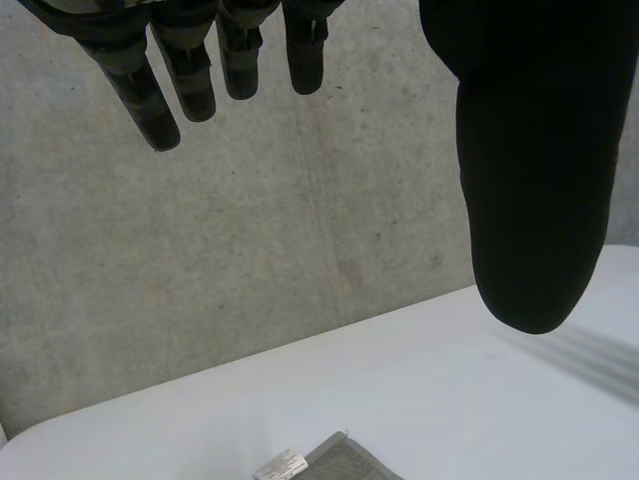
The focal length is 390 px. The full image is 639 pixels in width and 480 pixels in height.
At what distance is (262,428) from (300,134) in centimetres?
46.1

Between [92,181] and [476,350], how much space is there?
0.631 metres

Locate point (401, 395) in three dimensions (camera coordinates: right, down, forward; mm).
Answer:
(105, 196, 503)

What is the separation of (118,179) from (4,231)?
17.6 centimetres

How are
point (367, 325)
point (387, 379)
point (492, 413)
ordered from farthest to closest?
1. point (367, 325)
2. point (387, 379)
3. point (492, 413)

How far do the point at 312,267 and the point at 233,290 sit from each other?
0.145 m

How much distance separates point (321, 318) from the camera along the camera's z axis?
73.0cm

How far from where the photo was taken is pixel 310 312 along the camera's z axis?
2.369 ft

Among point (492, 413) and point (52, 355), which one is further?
point (52, 355)

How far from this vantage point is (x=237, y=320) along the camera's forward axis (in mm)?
686

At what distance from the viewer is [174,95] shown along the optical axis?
609 mm

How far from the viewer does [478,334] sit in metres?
0.617

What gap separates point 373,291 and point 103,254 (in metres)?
0.472

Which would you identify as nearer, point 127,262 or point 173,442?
point 173,442

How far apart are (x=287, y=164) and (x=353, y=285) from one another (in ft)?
0.836

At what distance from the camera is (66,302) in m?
0.608

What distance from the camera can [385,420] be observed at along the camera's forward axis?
46.4 cm

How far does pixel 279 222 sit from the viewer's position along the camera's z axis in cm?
68.6

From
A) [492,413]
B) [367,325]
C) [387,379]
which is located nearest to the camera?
[492,413]

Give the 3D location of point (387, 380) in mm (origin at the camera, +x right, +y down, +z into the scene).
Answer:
(93, 189, 540)

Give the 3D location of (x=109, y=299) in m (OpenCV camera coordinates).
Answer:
(-0.338, 0.090, 0.625)

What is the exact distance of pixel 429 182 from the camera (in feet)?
2.484
